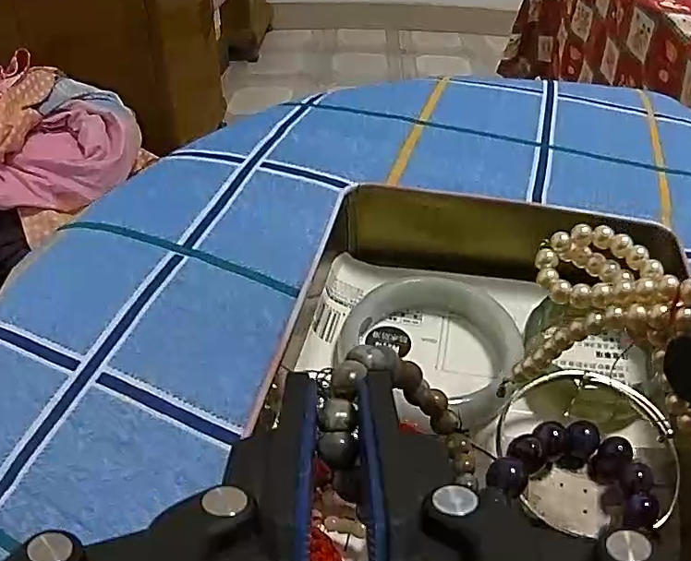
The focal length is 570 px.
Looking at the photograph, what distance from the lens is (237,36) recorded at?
6.059 ft

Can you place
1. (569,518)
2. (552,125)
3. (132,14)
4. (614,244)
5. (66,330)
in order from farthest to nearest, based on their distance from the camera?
(132,14)
(552,125)
(66,330)
(569,518)
(614,244)

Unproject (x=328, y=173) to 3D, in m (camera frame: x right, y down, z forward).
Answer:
(-0.009, -0.059, 0.310)

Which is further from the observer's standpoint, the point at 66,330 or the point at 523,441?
the point at 66,330

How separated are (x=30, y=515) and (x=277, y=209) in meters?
0.187

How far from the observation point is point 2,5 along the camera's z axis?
949 mm

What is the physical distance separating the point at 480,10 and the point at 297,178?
6.882ft

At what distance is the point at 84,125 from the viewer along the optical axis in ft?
3.299

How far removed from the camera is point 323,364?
0.704 feet

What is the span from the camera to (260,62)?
6.263ft

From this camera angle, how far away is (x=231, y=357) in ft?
0.719

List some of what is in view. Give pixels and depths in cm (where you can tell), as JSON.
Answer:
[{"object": "thin silver bangle", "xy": [594, 393]}, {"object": "grey bead bracelet", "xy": [340, 420]}, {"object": "open metal tin", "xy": [509, 211], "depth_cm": 23.3}, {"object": "white jade bangle", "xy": [432, 323]}, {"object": "round table", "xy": [158, 308], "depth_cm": 23.5}, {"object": "pearl necklace", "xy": [612, 280]}]

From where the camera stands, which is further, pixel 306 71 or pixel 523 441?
pixel 306 71

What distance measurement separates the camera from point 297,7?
6.865 feet

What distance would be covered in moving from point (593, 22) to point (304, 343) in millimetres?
1010

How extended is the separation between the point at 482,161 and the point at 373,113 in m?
0.083

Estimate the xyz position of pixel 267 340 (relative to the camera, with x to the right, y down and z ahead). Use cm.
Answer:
(-3.1, 2.5, 22.7)

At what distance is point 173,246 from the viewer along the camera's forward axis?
26.3 centimetres
